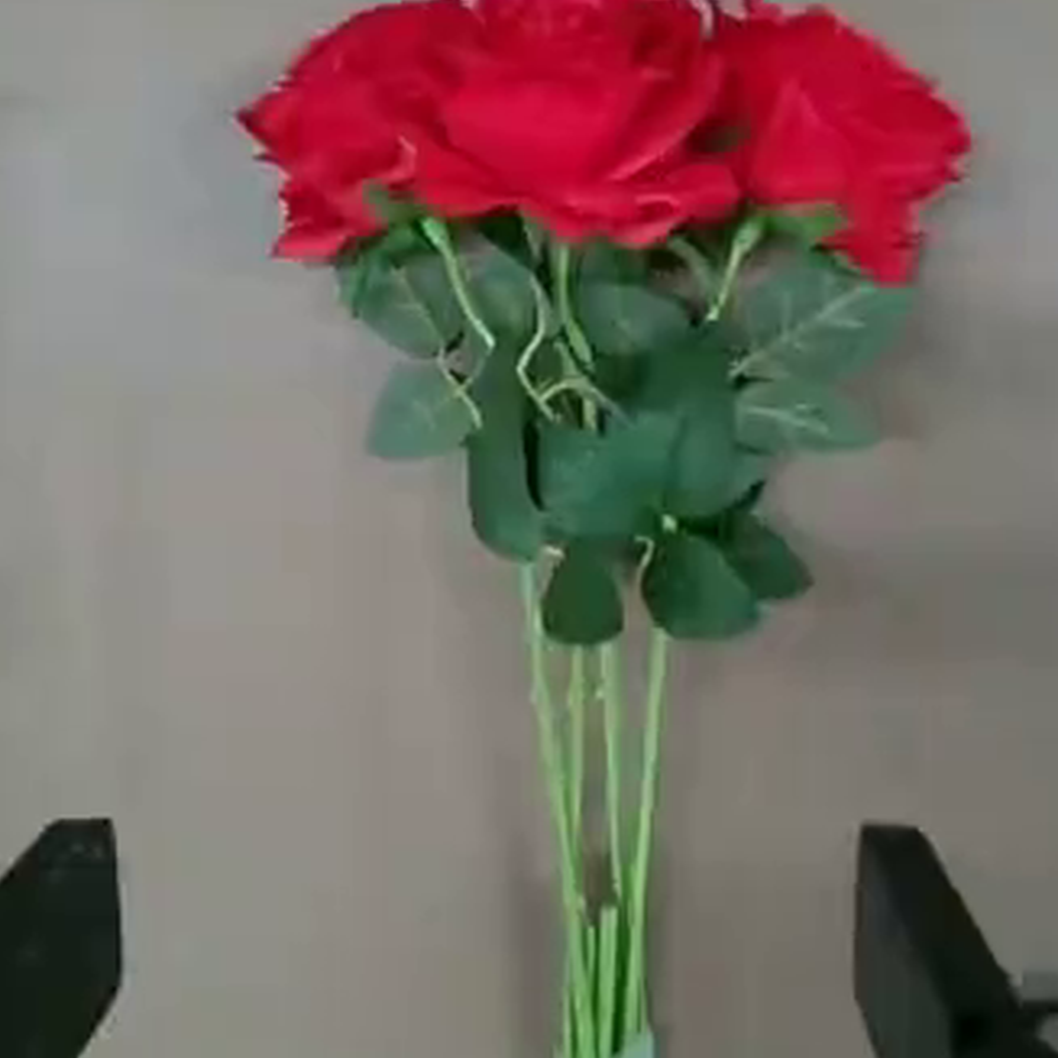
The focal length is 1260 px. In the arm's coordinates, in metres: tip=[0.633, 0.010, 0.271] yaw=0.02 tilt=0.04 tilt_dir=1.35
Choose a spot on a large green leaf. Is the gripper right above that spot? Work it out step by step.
Large green leaf: at (810, 318)
Spot straight below the gripper: (541, 532)
Offset right in the picture ~ 0.081 m
Offset up in the picture ~ 0.065 m
Picture right, in the arm's axes = (cos(yaw), sin(yaw)) = (cos(0.02), sin(0.02)) = (1.000, 0.020)
Picture up, in the arm's axes = (-sin(yaw), cos(yaw)) = (-0.020, 1.000)
Move = offset right * picture right + offset up * picture up = 0.081 * (1.000, 0.020) + 0.065 * (-0.020, 1.000) = (0.080, 0.067) m
Goal = tip + move = (0.633, 0.010) + (0.080, 0.067) = (0.713, 0.077) m
Distance to move = sqrt(0.080**2 + 0.067**2) = 0.104 m
Lined up (within 0.02 m)? 0.104 >= 0.02, so no
